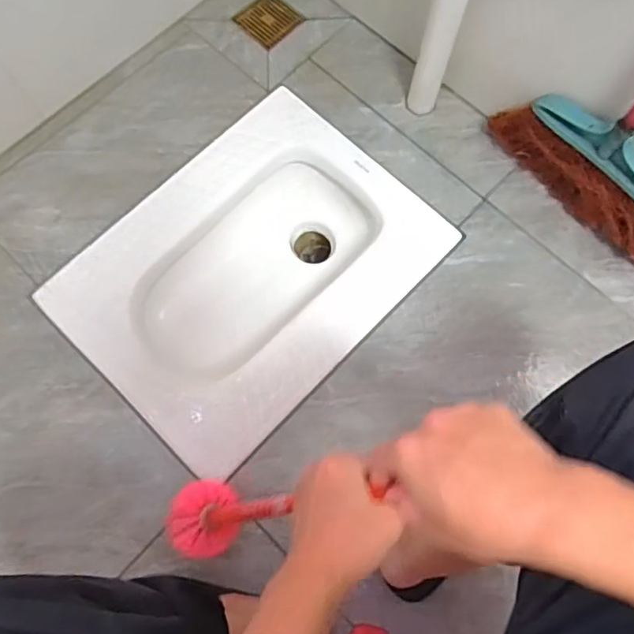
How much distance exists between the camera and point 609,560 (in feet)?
0.896

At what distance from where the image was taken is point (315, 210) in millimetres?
1036

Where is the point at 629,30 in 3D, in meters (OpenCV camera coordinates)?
(0.385, -0.353, 0.664)

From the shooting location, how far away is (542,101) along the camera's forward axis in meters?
0.798

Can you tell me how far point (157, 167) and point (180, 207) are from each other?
0.282 ft

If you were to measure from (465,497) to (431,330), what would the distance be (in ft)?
1.818

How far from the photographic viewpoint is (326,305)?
2.866ft

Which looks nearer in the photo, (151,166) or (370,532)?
(370,532)

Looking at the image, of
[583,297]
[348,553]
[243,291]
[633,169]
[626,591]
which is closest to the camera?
[626,591]

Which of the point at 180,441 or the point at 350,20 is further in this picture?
the point at 350,20

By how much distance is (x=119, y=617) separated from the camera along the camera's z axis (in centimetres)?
40.9

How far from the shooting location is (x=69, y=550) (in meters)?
0.775

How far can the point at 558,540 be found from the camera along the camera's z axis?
285 mm

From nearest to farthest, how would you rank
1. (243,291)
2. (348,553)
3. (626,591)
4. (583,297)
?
(626,591)
(348,553)
(583,297)
(243,291)

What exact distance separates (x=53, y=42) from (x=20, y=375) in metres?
0.514

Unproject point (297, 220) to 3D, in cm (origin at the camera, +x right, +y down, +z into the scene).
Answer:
(-3.6, -18.1, 103.1)

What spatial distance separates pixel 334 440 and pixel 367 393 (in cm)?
8.4

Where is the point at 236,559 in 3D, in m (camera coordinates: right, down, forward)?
(-0.106, 0.320, 0.757)

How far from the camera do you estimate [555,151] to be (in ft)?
2.735

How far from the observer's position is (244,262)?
3.159 ft

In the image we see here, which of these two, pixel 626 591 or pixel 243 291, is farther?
pixel 243 291

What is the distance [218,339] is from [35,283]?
0.970 ft

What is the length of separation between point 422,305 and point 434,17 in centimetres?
41.5
